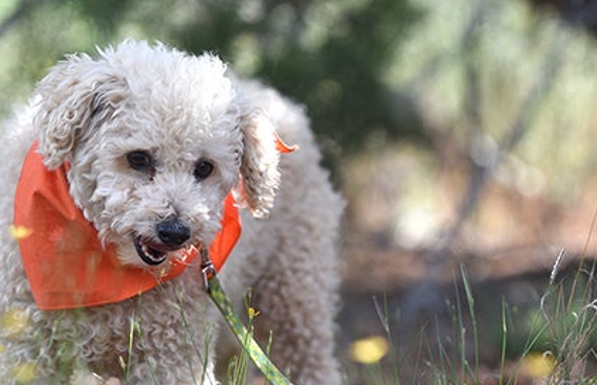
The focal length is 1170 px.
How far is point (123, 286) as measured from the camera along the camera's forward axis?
10.0 feet

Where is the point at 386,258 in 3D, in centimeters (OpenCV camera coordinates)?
(62, 46, 823)

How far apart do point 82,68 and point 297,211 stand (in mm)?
1249

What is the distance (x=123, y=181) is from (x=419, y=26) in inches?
141

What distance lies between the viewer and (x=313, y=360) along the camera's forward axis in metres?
4.26

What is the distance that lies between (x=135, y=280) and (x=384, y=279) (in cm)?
460

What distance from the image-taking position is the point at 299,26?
19.3 feet

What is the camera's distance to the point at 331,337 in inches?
171

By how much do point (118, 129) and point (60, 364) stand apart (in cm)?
65

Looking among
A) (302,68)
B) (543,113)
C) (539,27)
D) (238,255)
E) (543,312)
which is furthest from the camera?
(543,113)

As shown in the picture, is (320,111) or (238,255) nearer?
(238,255)

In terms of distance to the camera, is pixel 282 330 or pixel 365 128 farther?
pixel 365 128

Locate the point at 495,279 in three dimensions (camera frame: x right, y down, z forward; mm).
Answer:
(1217, 536, 7161)

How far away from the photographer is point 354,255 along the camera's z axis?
26.6 feet

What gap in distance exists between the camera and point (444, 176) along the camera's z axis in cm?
819

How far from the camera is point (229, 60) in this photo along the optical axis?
5394 mm

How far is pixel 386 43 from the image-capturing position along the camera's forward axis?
5.93m

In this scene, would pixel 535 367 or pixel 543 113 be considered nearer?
pixel 535 367

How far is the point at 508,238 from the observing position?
8.71 metres

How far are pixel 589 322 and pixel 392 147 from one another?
3702mm

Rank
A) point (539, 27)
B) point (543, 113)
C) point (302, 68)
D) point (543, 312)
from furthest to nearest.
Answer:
point (543, 113) → point (539, 27) → point (302, 68) → point (543, 312)

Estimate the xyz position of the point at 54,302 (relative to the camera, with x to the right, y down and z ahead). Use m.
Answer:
(-0.62, 0.28, 3.03)

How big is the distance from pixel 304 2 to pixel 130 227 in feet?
10.4
